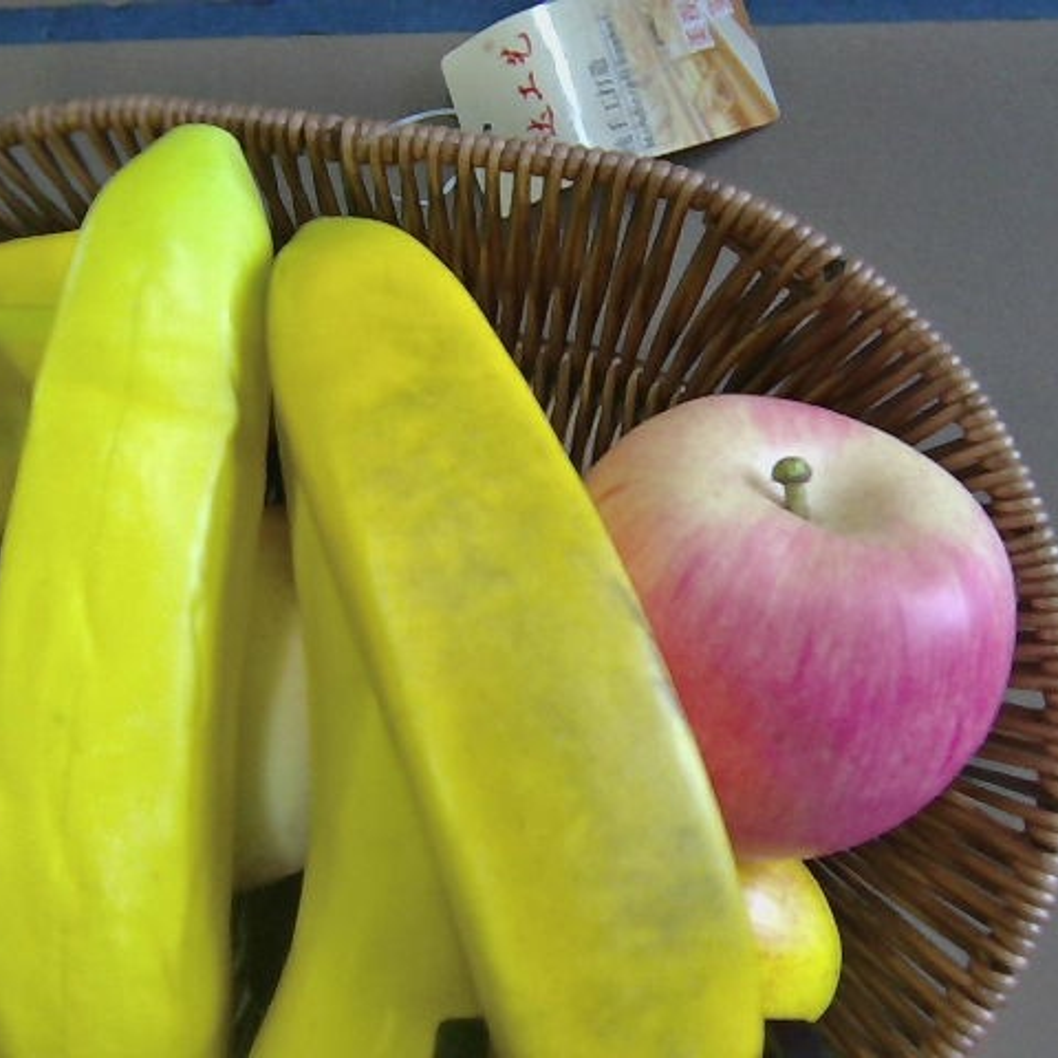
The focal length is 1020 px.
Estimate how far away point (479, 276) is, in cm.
23.0
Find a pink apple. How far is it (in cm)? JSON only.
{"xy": [803, 631], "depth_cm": 15.3}
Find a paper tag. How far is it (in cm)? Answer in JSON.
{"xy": [613, 71], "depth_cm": 23.7}
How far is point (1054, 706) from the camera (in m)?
0.19
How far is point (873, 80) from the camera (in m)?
0.23
